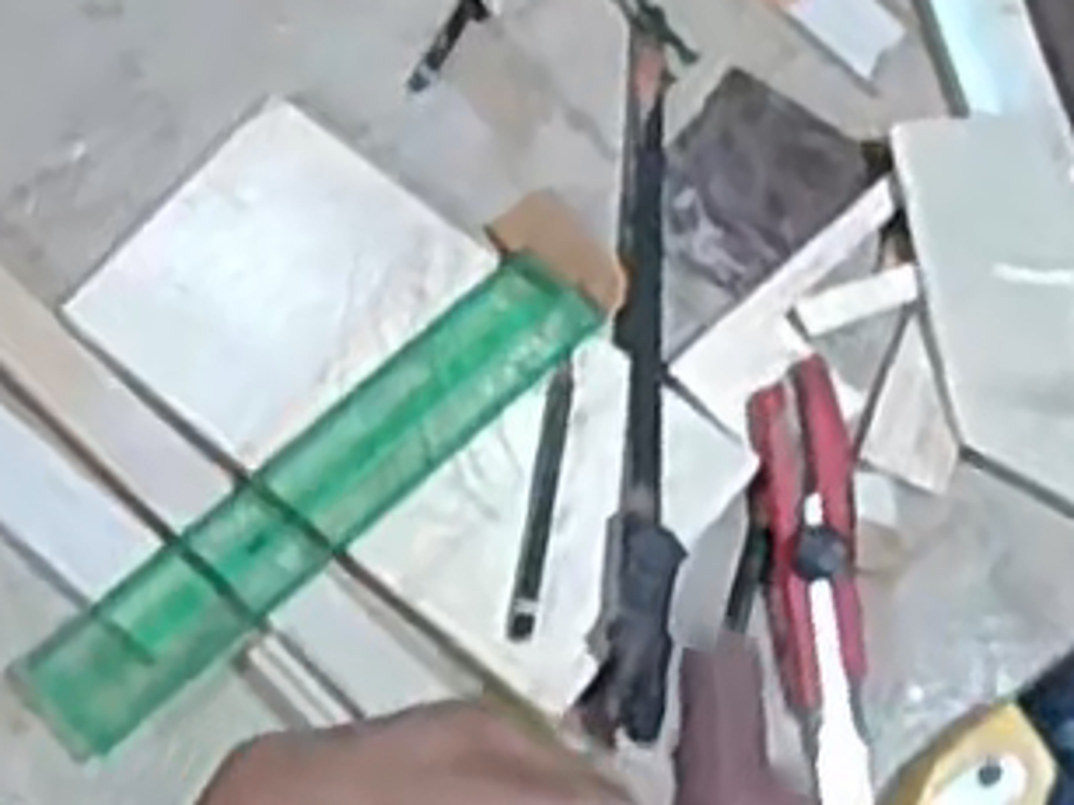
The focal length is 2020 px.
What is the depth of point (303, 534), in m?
0.76
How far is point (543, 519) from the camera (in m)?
0.76
